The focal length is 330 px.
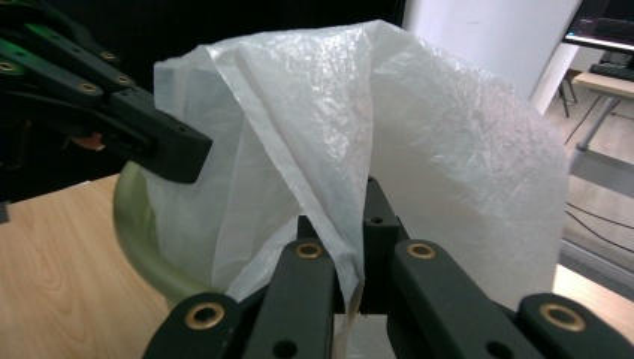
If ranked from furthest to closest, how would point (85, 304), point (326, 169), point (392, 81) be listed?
point (85, 304)
point (392, 81)
point (326, 169)

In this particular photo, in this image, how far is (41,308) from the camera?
0.315 metres

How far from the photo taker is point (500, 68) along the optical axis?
1539 mm

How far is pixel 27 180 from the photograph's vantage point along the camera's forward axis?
1009mm

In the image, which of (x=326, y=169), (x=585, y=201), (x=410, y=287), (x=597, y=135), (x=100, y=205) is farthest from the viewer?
(x=597, y=135)

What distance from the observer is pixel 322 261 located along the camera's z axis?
69 mm

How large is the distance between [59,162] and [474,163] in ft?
4.268

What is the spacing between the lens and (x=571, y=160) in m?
1.523

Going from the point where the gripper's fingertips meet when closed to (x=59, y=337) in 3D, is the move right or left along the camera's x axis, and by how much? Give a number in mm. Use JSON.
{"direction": "left", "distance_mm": 242}

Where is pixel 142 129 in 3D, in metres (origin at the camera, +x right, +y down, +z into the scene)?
(-0.073, -0.021, 0.136)

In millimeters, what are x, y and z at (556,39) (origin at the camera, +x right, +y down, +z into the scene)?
(1028, -596, 1378)

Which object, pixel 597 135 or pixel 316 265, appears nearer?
pixel 316 265

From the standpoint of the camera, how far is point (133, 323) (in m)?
0.312

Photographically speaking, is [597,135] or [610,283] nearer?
[610,283]

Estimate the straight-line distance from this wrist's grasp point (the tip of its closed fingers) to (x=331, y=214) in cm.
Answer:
2.7

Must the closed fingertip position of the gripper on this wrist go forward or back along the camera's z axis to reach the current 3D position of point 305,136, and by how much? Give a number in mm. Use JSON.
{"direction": "back", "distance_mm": 22}

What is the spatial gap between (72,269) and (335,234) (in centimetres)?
39.6

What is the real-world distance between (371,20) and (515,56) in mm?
698

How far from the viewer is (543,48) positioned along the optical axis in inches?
55.71

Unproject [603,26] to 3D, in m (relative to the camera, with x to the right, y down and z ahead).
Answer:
(1.173, -0.625, 1.324)

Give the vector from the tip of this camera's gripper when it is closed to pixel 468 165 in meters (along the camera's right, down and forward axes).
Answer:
(0.054, -0.012, 0.022)

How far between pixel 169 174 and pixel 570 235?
6.404ft

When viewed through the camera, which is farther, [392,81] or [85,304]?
[85,304]

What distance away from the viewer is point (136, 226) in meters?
0.156

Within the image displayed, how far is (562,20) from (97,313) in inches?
70.78

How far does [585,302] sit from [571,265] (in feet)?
4.237

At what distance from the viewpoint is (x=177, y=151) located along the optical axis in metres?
0.141
